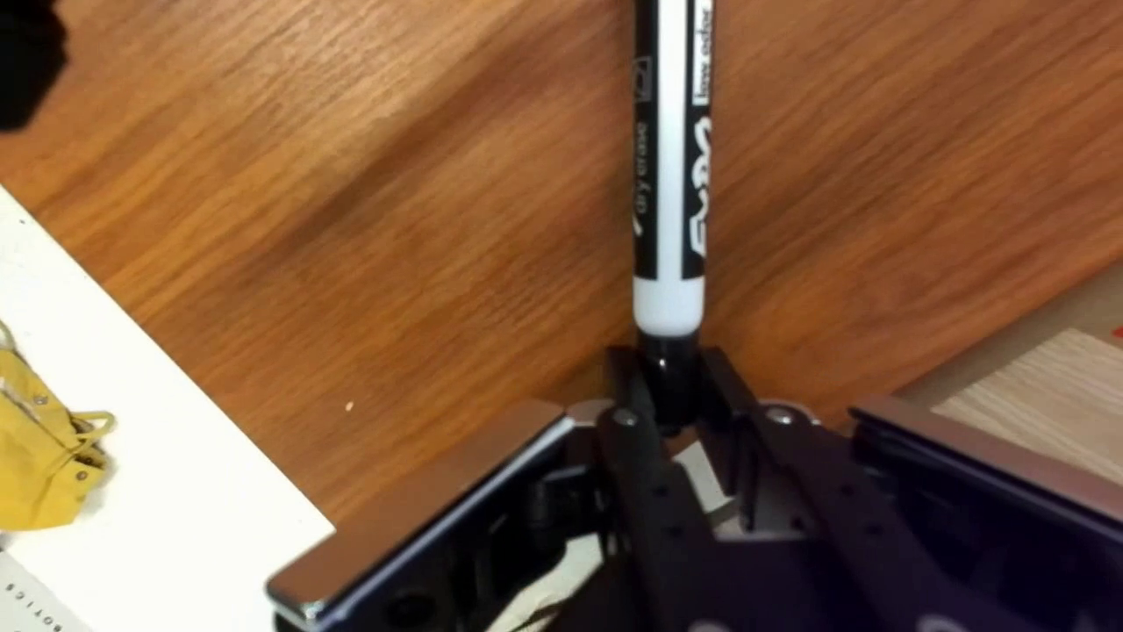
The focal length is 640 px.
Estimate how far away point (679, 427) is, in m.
0.167
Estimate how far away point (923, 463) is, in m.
0.115
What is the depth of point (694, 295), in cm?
15.6
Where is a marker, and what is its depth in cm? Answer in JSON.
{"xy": [672, 64], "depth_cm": 13.6}
